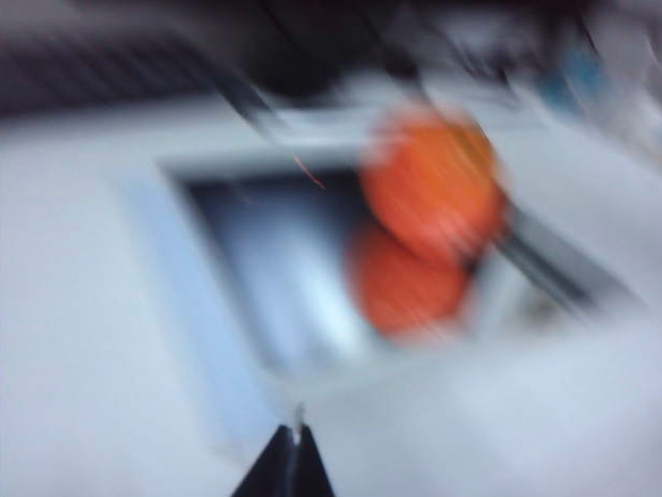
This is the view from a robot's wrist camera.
[request] How much further away from here is the surface at (x=610, y=41) than the surface at (x=592, y=202)?
A: 0.315 m B: 0.673 m C: 0.069 m D: 0.147 m
[reply] A
[request] The surface at (x=334, y=98) and the surface at (x=600, y=258): distance?
A: 0.147 m B: 0.561 m C: 0.287 m D: 0.075 m
[reply] C
[request] Identify the one closer to the camera: the surface at (x=334, y=98) or the surface at (x=122, y=208).
A: the surface at (x=122, y=208) B: the surface at (x=334, y=98)
[reply] A
[request] In this picture, how far from the camera is the surface at (x=232, y=188)?
A: 0.321 m B: 0.692 m
[reply] A
